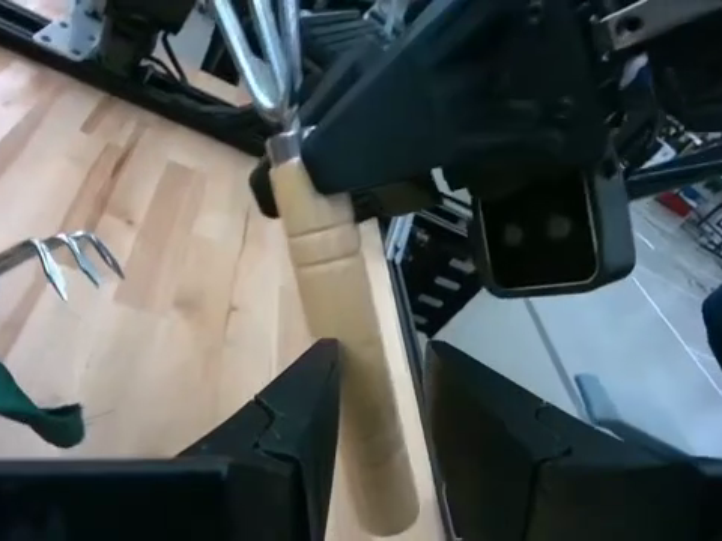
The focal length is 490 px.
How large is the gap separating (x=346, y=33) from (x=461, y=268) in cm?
49.1

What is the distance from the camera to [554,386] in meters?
2.221

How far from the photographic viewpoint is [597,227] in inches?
6.50

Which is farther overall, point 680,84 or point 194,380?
point 194,380

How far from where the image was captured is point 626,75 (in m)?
0.129

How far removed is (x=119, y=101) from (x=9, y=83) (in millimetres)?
106

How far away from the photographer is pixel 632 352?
9.655 ft

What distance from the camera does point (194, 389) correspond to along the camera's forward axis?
13.32 inches

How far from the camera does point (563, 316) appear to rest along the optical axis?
9.211 ft

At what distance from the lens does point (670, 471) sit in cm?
3.9

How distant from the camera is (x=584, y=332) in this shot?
278.6 centimetres

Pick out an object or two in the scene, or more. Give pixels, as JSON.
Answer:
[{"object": "metal fork", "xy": [51, 262]}]

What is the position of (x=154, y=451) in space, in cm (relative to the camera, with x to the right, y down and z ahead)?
(-12.7, 11.1, 29.1)

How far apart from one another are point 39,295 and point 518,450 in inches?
14.01

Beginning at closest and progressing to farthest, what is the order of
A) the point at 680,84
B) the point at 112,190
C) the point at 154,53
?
the point at 680,84 < the point at 112,190 < the point at 154,53

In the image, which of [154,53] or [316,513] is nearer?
[316,513]

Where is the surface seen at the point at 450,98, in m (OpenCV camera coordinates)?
(0.020, -0.039, 0.112)

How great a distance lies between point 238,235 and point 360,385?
401 mm
